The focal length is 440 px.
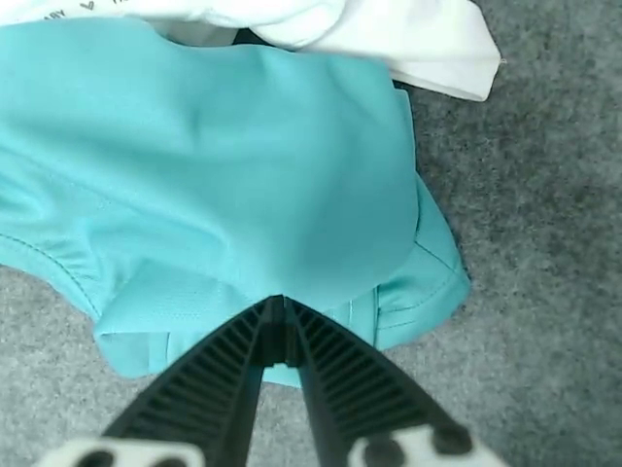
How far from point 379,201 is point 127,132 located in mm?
87

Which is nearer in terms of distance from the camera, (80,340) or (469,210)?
(469,210)

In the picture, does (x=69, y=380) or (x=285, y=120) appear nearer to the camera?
(x=285, y=120)

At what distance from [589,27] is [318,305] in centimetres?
15.4

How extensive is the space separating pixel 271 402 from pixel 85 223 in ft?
0.383

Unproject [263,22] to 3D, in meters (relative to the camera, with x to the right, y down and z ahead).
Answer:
(-0.016, -0.074, 0.154)

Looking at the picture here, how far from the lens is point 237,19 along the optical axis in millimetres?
151

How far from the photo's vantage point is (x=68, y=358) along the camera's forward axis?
22.0 centimetres

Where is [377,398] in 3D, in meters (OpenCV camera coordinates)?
(0.014, 0.032, 0.087)

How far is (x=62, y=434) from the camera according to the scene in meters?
0.225

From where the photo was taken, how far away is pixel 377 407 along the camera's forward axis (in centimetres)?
8.4

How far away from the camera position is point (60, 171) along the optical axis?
0.438 feet

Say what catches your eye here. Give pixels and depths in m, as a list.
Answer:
- teal shirt (213, 175): 0.140 m
- white shirt (388, 34): 0.166 m
- grey fuzzy table covering (545, 243): 0.187 m

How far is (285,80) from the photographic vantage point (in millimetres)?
154

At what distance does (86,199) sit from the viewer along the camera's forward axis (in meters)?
0.145

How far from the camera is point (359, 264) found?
6.33 inches

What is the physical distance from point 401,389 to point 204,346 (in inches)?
1.81

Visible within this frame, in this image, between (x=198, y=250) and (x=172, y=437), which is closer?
(x=172, y=437)
